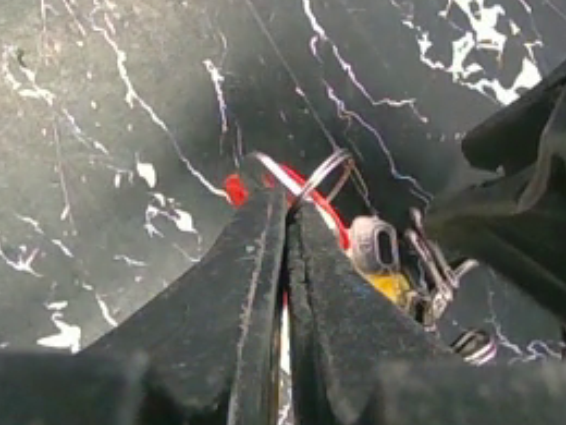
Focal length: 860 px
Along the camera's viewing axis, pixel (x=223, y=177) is 31.9 cm out.
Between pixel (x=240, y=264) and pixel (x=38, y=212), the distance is 19.7 cm.
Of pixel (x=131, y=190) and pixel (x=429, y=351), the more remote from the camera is pixel (x=131, y=190).
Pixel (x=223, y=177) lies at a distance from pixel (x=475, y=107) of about 12.2 cm.
